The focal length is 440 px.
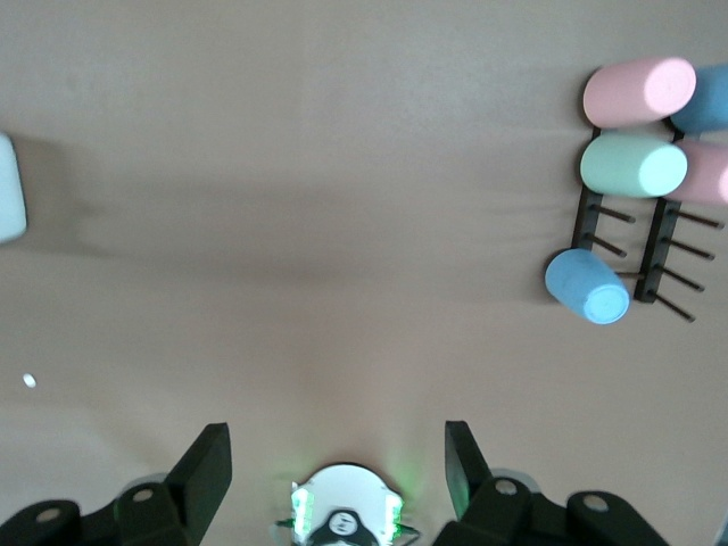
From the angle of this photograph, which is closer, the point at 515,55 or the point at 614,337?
the point at 515,55

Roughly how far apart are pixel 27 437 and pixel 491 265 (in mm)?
827

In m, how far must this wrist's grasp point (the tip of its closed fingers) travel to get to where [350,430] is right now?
0.597

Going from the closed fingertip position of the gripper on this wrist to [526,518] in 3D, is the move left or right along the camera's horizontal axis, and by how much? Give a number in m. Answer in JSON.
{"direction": "right", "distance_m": 0.047}

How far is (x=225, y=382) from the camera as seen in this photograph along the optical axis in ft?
2.312

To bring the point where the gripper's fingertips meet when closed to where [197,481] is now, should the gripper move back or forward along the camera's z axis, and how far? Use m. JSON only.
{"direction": "back", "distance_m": 0.043}

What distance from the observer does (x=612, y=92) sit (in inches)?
19.40

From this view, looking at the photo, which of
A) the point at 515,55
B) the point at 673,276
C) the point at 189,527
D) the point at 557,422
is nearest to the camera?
the point at 189,527

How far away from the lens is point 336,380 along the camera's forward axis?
0.697m

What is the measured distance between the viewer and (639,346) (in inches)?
26.04

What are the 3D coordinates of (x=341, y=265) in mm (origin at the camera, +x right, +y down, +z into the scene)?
(-36, -13, 637)

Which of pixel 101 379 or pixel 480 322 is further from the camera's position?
pixel 101 379

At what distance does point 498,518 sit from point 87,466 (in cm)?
89.8

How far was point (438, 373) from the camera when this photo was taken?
68.7 cm

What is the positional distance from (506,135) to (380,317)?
30.7 cm

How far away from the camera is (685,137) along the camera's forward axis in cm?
55.6

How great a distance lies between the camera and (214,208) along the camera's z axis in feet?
2.022

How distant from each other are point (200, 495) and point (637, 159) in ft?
1.718

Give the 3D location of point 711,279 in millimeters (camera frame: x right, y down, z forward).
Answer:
(495, 6, 625)

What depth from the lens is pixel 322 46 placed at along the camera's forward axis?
546 millimetres

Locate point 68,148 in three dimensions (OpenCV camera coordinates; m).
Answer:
(-0.408, -0.173, 0.597)

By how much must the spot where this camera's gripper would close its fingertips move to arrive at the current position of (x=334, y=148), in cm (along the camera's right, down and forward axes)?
(-3.1, -22.8, 42.2)

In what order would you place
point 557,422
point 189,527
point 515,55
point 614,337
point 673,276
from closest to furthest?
point 189,527, point 515,55, point 673,276, point 614,337, point 557,422

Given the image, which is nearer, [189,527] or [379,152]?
[189,527]

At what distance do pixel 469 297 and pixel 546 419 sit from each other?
0.252 meters

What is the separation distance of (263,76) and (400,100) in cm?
17.9

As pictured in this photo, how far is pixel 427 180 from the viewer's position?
59.5 cm
